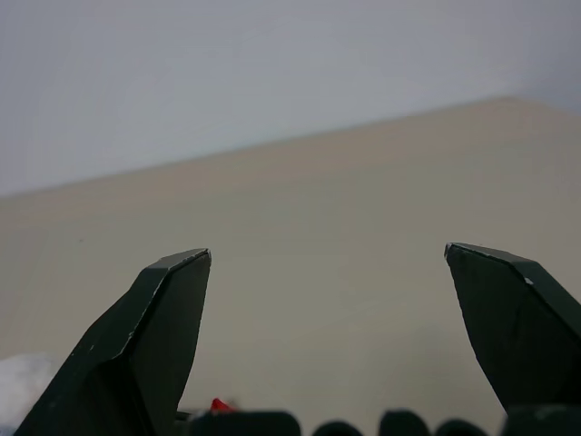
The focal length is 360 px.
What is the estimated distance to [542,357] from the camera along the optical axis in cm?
6.6

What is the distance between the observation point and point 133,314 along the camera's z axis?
6.5 centimetres

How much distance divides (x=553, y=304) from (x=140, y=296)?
7.8 centimetres

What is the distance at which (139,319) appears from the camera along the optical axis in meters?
0.064

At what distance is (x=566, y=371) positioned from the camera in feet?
0.199

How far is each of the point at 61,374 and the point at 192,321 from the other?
3.3 centimetres

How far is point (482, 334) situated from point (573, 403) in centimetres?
2.6

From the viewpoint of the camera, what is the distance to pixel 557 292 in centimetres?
6.8

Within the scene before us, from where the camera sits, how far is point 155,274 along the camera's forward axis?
0.075 m

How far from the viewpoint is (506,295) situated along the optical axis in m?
0.076

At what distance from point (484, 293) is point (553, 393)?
0.025 m

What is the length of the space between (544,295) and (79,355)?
3.31 inches

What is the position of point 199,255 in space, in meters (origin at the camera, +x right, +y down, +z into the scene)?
(-0.023, 0.010, 0.096)

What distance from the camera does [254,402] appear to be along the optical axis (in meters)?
0.208

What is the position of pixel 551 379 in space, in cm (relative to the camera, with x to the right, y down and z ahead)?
(4.8, 2.9, 6.4)

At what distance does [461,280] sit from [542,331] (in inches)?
1.18

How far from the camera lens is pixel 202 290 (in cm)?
9.8

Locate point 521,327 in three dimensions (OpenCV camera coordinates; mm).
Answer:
(48, 22, 71)
